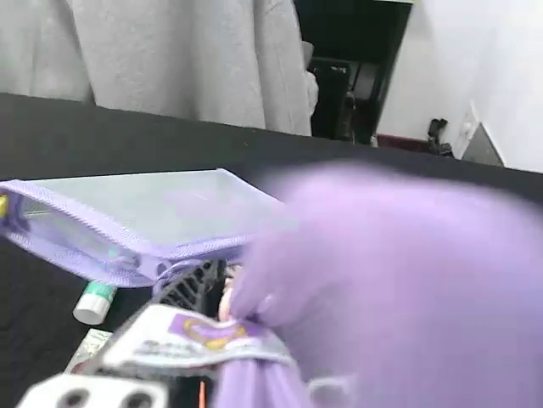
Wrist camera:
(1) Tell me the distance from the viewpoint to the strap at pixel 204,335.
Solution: ~113mm
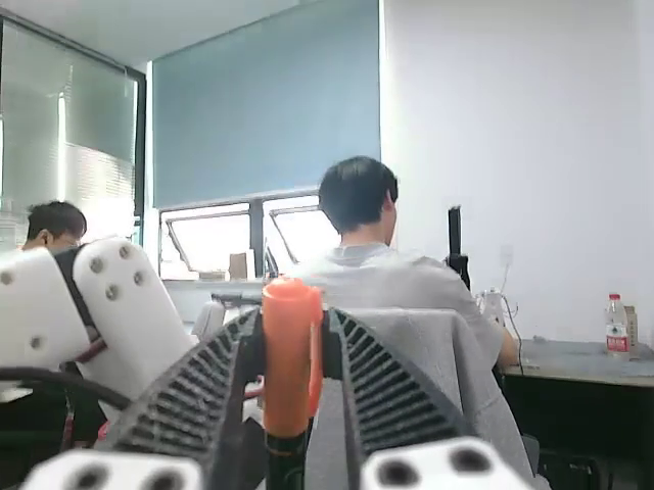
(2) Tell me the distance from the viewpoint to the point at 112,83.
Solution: ~2976mm
